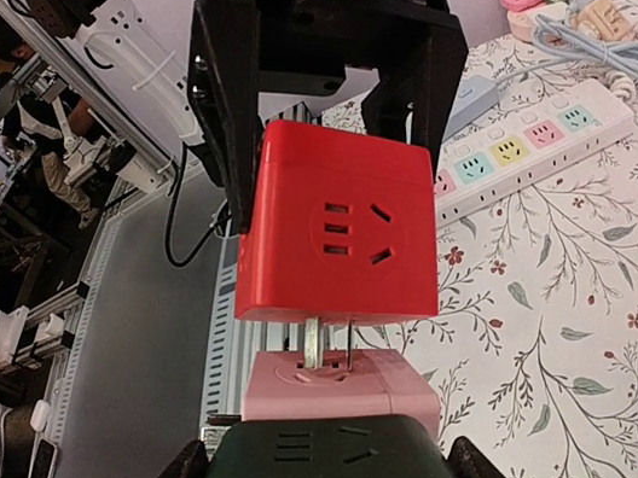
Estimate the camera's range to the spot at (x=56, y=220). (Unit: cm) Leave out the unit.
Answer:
331.9
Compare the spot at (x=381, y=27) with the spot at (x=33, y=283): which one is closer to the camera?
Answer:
spot at (x=381, y=27)
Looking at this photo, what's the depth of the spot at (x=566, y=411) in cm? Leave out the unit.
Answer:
24.8
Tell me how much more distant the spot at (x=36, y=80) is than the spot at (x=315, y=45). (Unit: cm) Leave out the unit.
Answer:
58.1
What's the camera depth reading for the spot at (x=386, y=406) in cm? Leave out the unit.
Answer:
11.1
